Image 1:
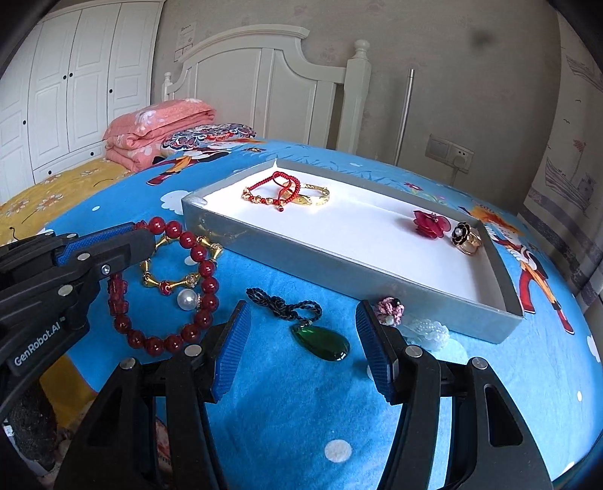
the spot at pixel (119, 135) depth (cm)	81
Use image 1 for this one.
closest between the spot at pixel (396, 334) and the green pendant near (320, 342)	spot at pixel (396, 334)
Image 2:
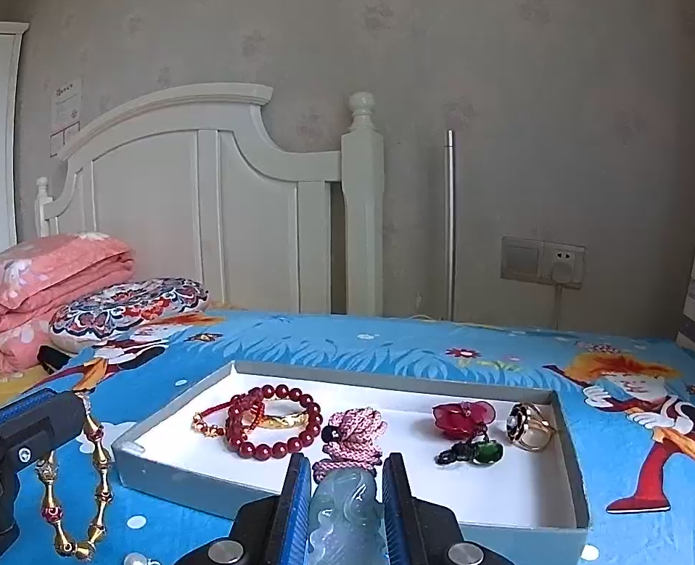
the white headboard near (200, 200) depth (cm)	116
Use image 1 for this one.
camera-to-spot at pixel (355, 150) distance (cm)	82
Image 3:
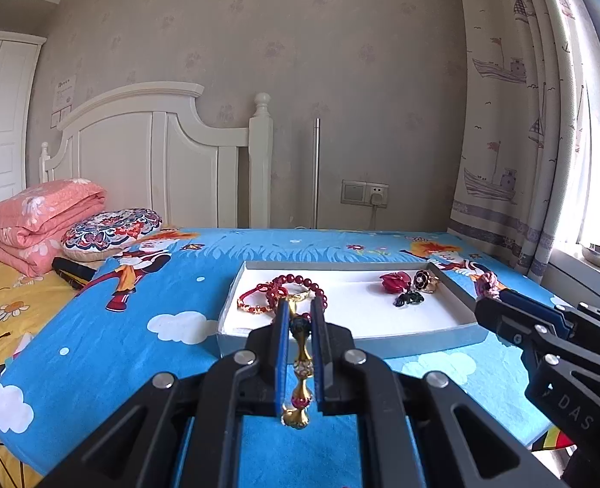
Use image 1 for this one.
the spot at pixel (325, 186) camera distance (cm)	29
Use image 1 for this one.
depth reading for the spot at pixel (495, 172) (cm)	57
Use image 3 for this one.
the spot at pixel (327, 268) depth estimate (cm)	38
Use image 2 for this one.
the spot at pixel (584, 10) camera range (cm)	71
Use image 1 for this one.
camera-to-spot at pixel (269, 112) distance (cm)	91
